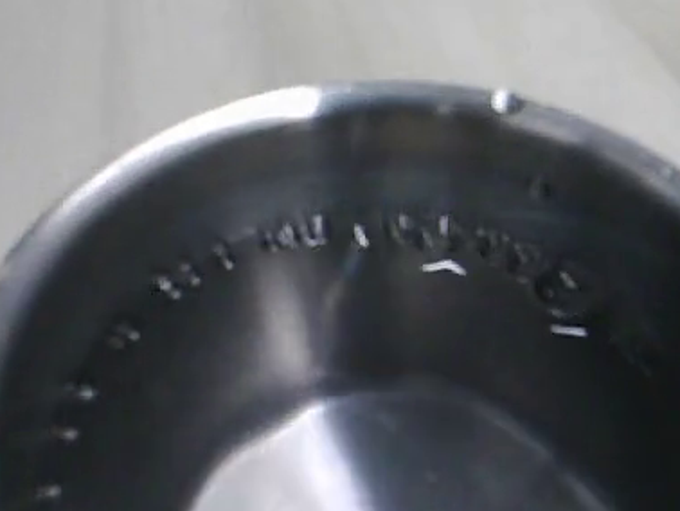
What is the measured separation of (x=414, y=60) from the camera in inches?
15.49

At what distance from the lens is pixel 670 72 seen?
404mm

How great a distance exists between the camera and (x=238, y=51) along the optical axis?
1.272 ft

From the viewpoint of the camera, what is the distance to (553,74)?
39.4cm

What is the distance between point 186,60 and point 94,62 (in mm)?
38

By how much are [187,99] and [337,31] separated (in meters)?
0.088

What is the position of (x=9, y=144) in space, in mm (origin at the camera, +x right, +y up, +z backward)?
(-122, 41, -328)

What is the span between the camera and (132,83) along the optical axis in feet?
1.190

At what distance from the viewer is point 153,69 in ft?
1.220

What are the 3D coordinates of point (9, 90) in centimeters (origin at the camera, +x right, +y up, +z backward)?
(-13.2, 6.6, -35.2)

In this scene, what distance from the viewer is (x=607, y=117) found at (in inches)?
14.69

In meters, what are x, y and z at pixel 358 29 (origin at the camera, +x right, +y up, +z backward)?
(0.009, 0.106, -0.409)

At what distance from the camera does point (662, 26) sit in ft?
1.432

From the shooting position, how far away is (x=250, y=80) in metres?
0.372
